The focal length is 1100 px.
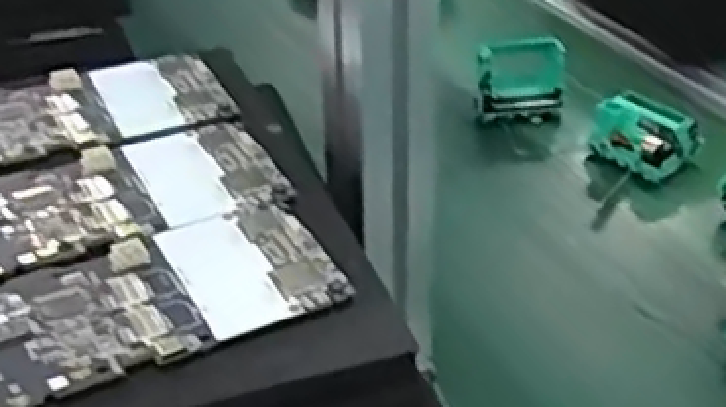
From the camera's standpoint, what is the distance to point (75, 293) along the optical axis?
1.296 ft

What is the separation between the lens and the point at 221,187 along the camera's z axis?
448mm

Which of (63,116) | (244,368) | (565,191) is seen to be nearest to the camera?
(244,368)

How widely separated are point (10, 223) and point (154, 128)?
0.09 m

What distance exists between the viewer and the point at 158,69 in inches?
20.82

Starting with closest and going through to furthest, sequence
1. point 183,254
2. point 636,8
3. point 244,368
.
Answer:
1. point 244,368
2. point 183,254
3. point 636,8

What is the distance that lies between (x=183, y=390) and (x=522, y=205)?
465mm

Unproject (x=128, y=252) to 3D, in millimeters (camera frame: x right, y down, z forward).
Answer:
(-86, 18, 410)

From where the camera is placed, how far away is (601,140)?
81.4cm

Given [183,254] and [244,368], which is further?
[183,254]

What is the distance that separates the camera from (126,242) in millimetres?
413

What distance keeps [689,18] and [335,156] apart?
57.4cm

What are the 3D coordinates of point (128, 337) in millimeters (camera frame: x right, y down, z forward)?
(-79, 45, 377)

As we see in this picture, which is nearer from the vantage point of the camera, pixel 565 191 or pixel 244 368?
pixel 244 368

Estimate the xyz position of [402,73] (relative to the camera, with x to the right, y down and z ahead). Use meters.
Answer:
(0.017, -0.056, 0.477)

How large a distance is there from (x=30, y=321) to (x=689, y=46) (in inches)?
30.13

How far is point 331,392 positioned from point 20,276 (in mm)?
120

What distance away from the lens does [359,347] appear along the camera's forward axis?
38.3 cm

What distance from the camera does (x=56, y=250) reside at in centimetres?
41.7

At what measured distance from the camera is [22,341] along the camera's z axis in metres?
0.38

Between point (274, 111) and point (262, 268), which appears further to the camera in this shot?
point (274, 111)

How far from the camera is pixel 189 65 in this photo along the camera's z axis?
52.5cm

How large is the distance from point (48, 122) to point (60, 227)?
76 millimetres
